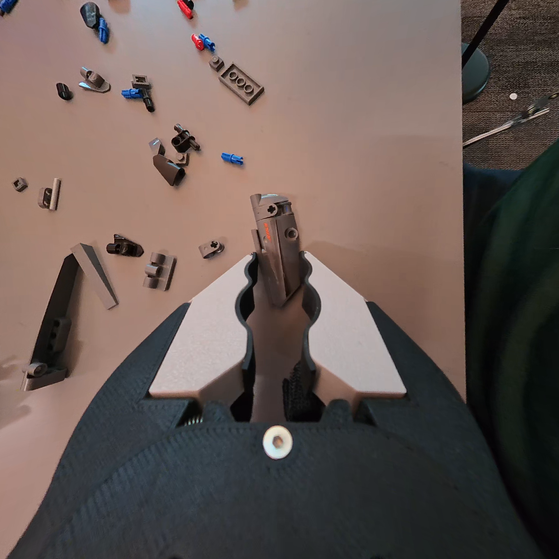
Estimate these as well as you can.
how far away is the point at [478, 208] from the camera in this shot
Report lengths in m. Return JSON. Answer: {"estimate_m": 0.231}
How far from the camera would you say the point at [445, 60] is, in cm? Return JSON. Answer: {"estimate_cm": 15.8}
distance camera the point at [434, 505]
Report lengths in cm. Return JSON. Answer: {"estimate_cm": 4.1}
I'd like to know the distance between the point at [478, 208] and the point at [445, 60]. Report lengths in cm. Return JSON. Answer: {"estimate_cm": 13.6}
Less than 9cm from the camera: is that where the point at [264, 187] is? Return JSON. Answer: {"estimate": false}
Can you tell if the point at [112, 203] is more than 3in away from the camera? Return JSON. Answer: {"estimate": true}
